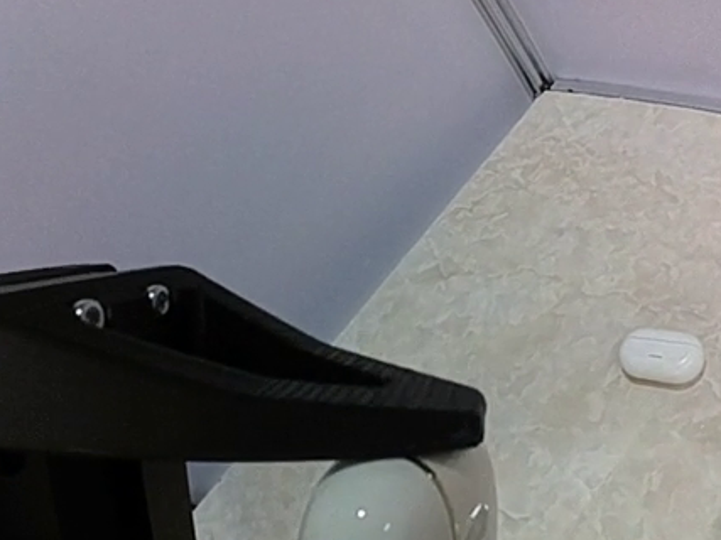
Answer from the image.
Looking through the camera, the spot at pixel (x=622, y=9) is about 535 millimeters away.
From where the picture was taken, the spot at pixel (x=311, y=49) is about 595 millimeters away.
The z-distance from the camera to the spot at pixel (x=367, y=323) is 633 millimeters.
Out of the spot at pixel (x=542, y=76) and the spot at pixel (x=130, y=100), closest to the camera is the spot at pixel (x=130, y=100).
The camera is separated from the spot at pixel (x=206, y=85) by 552 millimeters.
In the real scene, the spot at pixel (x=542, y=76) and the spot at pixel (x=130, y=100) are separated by 530 millimeters, point to point.
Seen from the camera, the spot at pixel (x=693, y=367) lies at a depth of 358 millimeters.
